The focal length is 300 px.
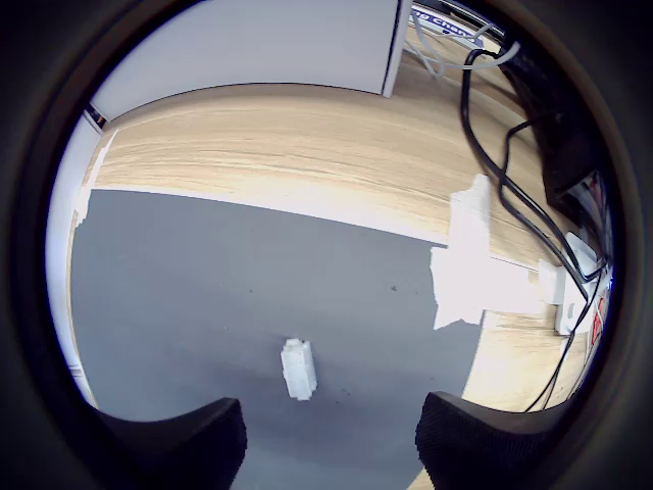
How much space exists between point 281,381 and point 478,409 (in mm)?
110

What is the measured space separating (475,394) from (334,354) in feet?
0.318

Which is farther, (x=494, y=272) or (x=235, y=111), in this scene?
(x=235, y=111)

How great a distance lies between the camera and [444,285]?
5.65 inches

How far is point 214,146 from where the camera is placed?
0.531 ft

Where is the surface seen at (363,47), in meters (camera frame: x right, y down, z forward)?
(0.020, -0.119, 0.117)

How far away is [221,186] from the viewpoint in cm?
15.7

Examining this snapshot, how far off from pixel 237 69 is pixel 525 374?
0.305 meters

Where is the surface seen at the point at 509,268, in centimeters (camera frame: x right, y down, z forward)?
(11.2, 1.0, 14.3)

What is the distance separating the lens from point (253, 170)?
15.7cm

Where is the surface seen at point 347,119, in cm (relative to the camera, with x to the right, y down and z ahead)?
(1.1, -8.3, 16.2)

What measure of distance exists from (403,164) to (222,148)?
0.112 metres

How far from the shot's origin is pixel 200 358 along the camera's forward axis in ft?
0.459

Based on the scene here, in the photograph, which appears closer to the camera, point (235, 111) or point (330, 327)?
point (330, 327)

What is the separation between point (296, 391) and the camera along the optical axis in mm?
121

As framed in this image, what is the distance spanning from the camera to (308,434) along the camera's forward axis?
0.131 m

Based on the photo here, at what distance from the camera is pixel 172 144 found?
0.164m

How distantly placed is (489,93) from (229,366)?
29.2 cm

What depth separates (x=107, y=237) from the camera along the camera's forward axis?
15.5 cm

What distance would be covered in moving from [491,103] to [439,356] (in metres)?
0.205
